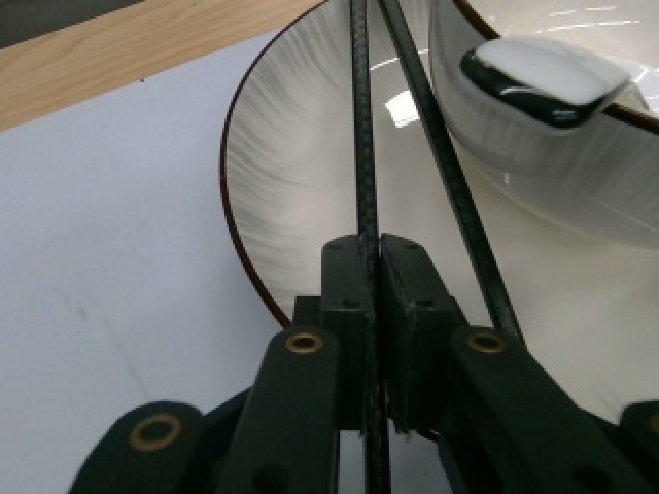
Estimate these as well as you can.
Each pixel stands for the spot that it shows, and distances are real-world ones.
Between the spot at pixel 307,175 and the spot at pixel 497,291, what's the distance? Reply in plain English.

I'd say 82 mm.

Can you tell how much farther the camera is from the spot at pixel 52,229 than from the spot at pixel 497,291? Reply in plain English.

Just about 71 mm.

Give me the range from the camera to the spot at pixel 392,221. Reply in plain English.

141 mm, roughly.

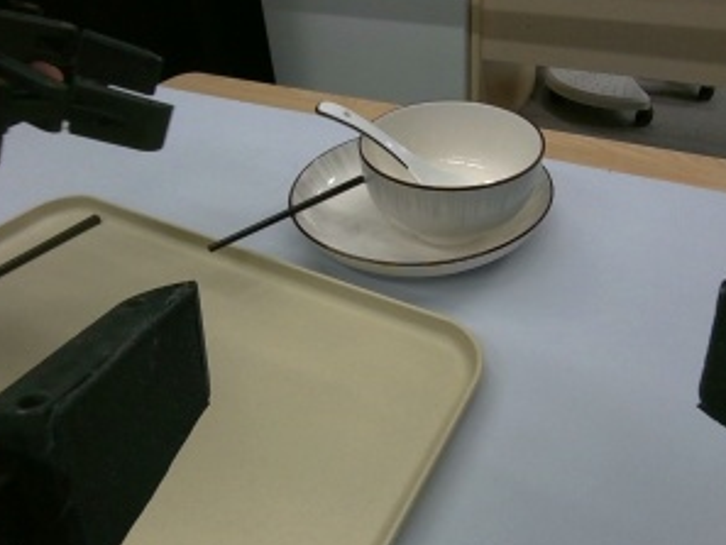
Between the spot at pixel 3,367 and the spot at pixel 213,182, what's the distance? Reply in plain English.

I'd say 213 mm.

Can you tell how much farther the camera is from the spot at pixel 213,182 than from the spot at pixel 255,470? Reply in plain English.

Just about 219 mm.

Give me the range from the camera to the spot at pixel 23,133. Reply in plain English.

584 mm, roughly.

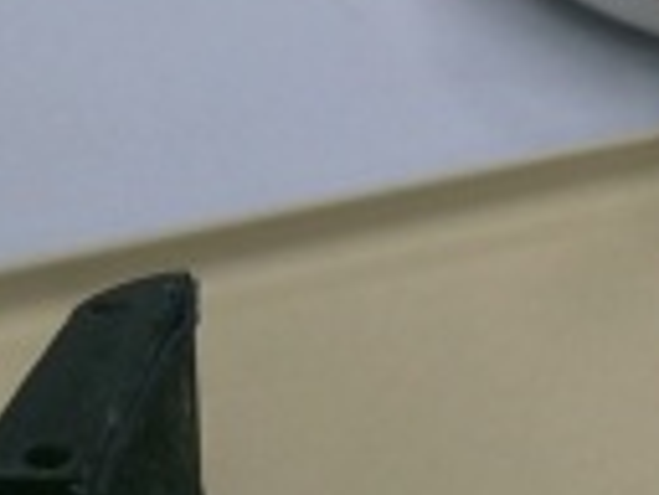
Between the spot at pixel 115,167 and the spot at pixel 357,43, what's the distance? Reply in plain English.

I'd say 84 mm.

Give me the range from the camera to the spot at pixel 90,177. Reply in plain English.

275 mm, roughly.

